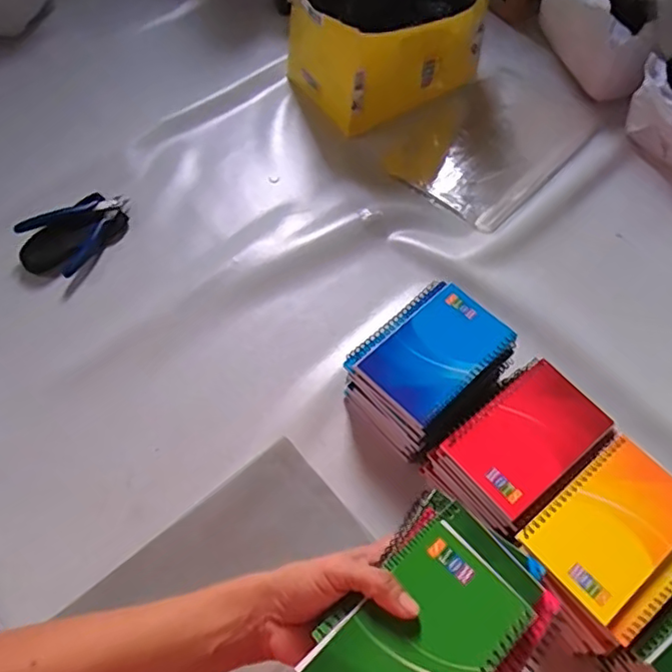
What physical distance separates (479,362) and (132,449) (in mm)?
333

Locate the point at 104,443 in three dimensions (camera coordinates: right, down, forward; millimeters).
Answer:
(-222, 103, 551)

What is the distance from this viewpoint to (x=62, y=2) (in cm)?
82.9

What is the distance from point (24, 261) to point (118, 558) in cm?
33.2

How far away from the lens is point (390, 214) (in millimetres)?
673

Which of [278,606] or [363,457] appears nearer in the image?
[278,606]

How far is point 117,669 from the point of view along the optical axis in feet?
1.130

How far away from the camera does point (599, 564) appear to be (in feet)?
1.395

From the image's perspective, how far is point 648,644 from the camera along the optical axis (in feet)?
1.354

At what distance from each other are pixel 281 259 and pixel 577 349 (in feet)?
1.100

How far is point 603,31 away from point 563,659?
687mm

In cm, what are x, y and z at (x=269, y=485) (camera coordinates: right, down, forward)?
(-6.1, 13.7, 52.8)

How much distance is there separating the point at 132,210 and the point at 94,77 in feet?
1.101

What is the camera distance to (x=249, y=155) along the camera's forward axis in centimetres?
72.3

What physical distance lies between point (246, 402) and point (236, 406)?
10 millimetres

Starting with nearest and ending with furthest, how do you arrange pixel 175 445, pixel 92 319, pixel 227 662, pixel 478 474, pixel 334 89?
1. pixel 227 662
2. pixel 478 474
3. pixel 175 445
4. pixel 92 319
5. pixel 334 89

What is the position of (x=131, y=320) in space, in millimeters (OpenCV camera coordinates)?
(-217, -16, 612)

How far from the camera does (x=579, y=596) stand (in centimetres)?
41.3

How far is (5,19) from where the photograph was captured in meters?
0.862

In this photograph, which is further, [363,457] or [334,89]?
[334,89]

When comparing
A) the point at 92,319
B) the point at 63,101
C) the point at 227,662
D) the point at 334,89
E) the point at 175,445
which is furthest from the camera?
the point at 63,101

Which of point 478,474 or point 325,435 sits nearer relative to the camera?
point 478,474

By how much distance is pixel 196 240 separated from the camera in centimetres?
66.1
